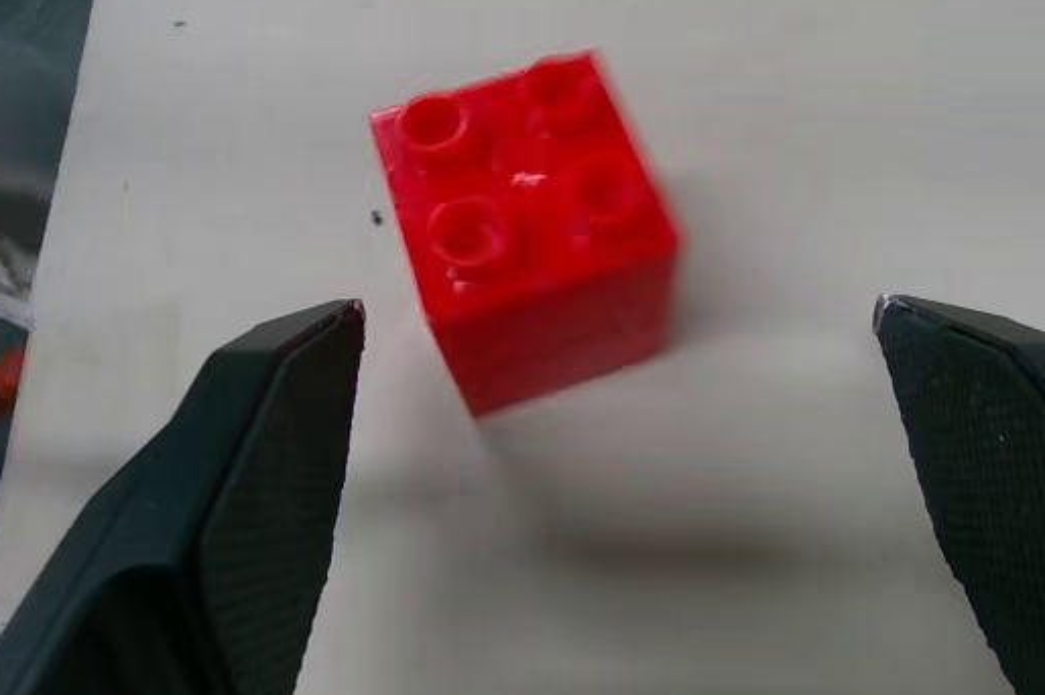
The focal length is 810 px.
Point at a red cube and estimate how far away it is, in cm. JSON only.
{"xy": [523, 228], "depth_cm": 9.4}
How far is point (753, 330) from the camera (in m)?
0.12
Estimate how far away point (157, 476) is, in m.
0.06
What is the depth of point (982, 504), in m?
0.08
